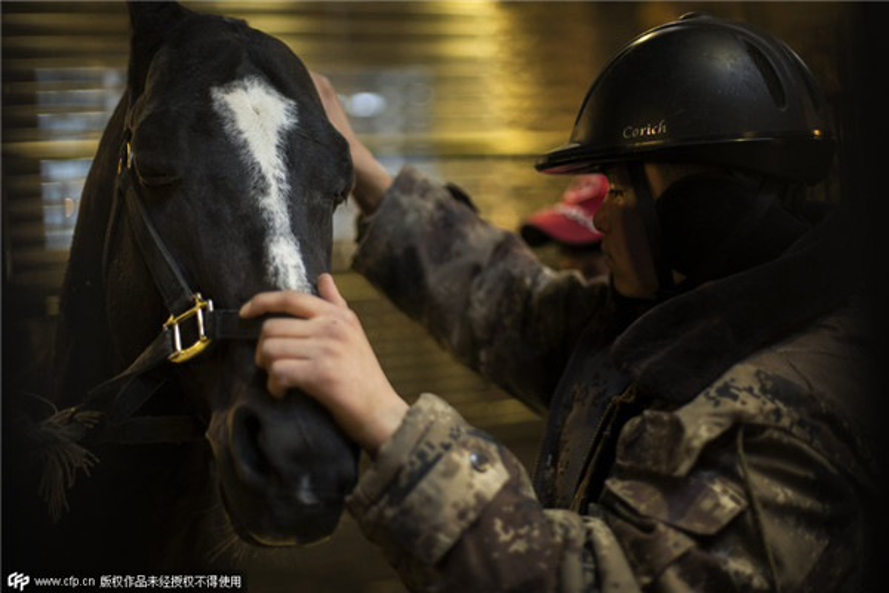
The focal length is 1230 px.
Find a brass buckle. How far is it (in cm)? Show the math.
Location: (200, 331)
Edges: (178, 362), (202, 297)
Size in the image = √((202 - 178)² + (362 - 297)²) = 69 px
Actual size ≈ 6.4 cm
Distance from the camera = focal length · actual size / size in the image = 1230 · 6.4 / 69 = 114.1 cm
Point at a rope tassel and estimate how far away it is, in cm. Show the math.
Location: (61, 455)
Edges: (52, 521), (71, 408)
Size in the image = √((71 - 52)² + (521 - 408)²) = 115 px
Actual size ≈ 11.1 cm
Distance from the camera = focal length · actual size / size in the image = 1230 · 11.1 / 115 = 118.7 cm
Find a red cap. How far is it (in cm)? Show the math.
Location: (569, 214)
Edges: (532, 245), (606, 184)
Size in the image = √((606 - 532)² + (245 - 184)²) = 96 px
Actual size ≈ 19.7 cm
Distance from the camera = focal length · actual size / size in the image = 1230 · 19.7 / 96 = 252.4 cm
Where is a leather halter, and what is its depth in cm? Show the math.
Location: (169, 335)
Edges: (128, 131), (160, 439)
Size in the image = √((160 - 128)² + (439 - 131)²) = 310 px
Actual size ≈ 29.8 cm
Distance from the camera = focal length · actual size / size in the image = 1230 · 29.8 / 310 = 118.2 cm
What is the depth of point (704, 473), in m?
1.159
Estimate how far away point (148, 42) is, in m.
1.264
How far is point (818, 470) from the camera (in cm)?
116.6
